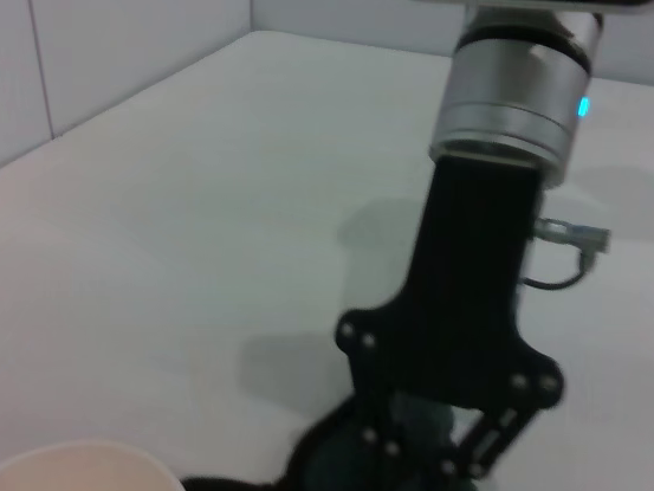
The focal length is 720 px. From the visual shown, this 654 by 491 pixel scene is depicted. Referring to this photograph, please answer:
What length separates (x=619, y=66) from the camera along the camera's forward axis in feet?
2.642

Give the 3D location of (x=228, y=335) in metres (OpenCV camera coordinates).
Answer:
(-0.055, 0.050, 0.401)

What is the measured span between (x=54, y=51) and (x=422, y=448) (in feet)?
1.512

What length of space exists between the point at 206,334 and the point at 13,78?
0.933ft

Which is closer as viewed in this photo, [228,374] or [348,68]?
[228,374]

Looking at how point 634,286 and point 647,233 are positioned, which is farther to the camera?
point 647,233

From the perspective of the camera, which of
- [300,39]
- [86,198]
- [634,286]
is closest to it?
[634,286]

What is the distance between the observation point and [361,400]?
279 millimetres

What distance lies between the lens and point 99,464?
0.225 metres

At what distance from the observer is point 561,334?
41.9 cm

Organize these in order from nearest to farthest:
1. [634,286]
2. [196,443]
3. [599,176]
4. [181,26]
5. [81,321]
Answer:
[196,443] → [81,321] → [634,286] → [599,176] → [181,26]

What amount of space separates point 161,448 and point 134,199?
0.242m

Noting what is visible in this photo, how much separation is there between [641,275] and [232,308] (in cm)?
26.9

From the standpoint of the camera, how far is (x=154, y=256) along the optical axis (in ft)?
1.528

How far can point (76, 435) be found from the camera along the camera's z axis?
13.19 inches

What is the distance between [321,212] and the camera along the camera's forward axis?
1.727 ft

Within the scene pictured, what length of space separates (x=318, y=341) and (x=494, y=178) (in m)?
0.171

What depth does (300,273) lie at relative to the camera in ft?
1.502

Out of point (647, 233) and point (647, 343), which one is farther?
point (647, 233)

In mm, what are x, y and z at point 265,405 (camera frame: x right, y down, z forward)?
(-31, 80, 357)

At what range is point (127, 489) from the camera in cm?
22.3

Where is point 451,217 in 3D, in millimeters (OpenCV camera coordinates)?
(46, -10, 265)

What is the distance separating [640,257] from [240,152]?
0.319 meters
